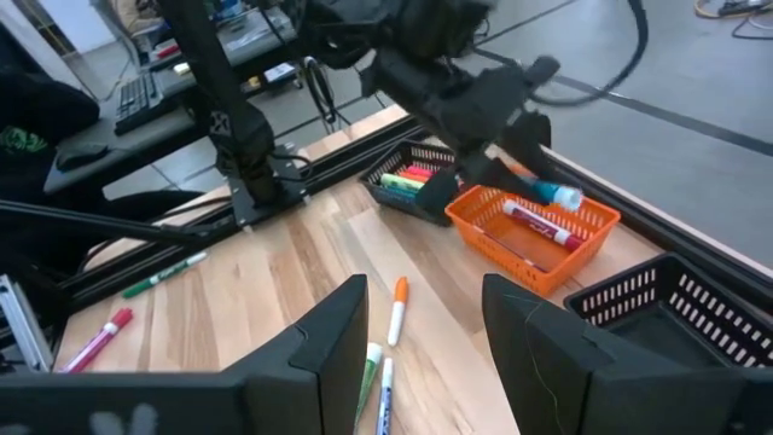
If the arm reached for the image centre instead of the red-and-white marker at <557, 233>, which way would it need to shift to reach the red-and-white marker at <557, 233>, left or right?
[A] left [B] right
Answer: B
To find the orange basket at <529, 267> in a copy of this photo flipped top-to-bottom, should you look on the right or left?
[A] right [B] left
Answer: A
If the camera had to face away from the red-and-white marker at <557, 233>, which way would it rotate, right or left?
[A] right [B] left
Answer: B
